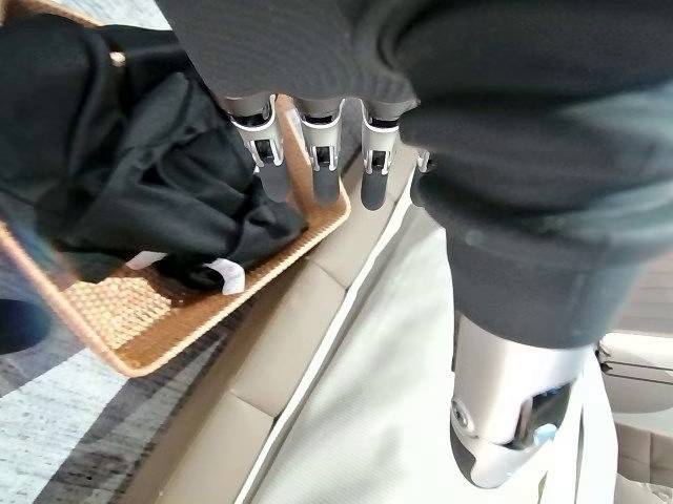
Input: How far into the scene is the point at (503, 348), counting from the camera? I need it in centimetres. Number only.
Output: 6.3
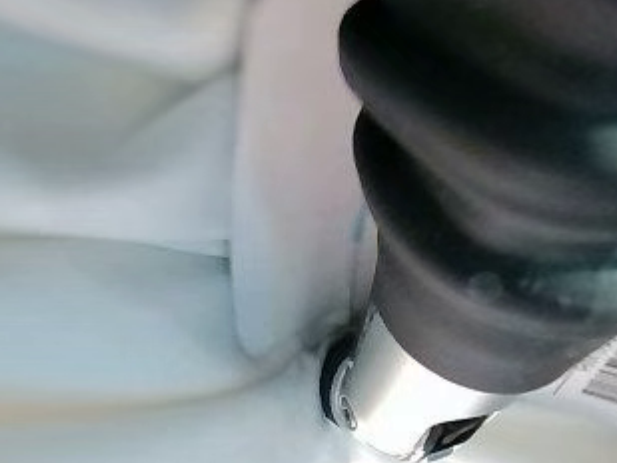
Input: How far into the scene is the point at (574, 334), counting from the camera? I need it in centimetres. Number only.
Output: 9.6
